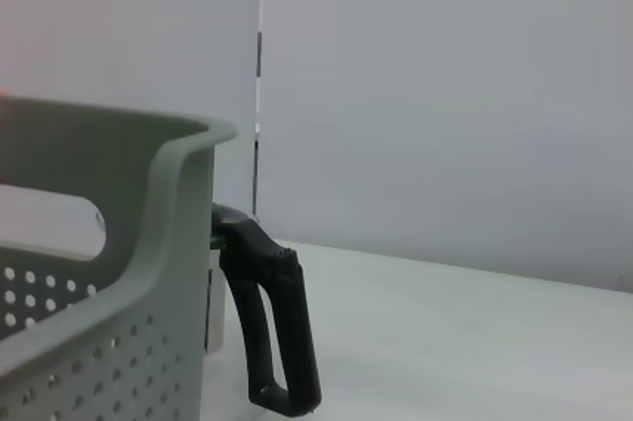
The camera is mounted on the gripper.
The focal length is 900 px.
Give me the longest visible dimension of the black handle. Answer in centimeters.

about 11.1cm

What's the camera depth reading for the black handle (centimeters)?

about 47.4cm

